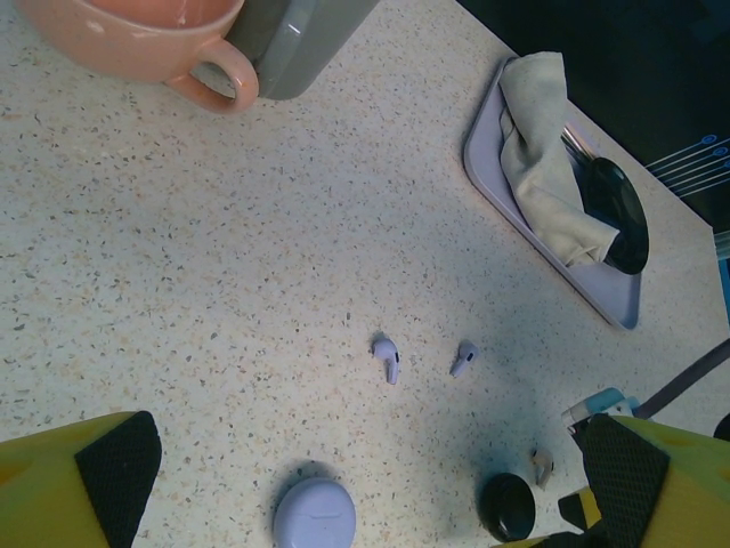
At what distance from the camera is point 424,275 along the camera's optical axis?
36.7cm

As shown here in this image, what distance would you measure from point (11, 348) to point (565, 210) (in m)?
0.444

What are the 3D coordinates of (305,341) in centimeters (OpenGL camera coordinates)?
(-3.9, -4.5, -29.2)

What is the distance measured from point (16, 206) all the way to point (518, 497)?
377 mm

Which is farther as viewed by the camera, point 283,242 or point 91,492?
point 283,242

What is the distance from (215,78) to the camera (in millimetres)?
302

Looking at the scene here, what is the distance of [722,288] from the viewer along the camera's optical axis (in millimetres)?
750

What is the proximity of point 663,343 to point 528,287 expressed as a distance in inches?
10.82

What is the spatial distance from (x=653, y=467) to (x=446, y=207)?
0.342m

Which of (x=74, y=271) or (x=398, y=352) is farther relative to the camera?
(x=398, y=352)

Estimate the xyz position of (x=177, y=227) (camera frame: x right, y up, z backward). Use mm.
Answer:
(-112, 27, -264)

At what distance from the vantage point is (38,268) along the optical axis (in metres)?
0.220

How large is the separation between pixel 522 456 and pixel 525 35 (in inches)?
18.71

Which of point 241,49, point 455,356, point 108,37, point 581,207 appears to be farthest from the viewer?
point 581,207

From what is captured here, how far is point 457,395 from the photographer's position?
354mm

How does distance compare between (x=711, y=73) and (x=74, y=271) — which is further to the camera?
(x=711, y=73)

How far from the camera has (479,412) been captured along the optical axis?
0.363m

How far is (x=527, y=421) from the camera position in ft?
1.287

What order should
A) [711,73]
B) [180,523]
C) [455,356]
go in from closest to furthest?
[180,523] < [455,356] < [711,73]

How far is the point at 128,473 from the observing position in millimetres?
84

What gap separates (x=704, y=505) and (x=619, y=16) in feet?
1.943

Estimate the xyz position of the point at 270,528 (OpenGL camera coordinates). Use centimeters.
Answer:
(-5.3, -14.4, -25.0)

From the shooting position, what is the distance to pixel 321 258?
315 millimetres
